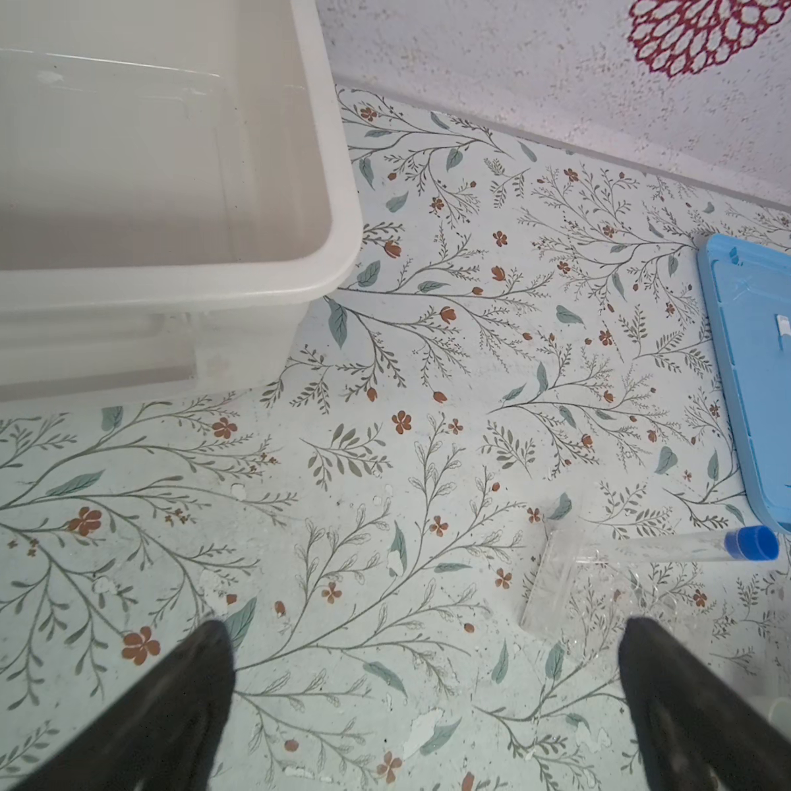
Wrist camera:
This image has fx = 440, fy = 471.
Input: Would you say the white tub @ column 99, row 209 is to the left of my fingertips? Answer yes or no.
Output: Yes
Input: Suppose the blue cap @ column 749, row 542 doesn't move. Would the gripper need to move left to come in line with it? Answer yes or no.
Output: No
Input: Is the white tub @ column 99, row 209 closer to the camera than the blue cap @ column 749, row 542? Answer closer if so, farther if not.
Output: Farther
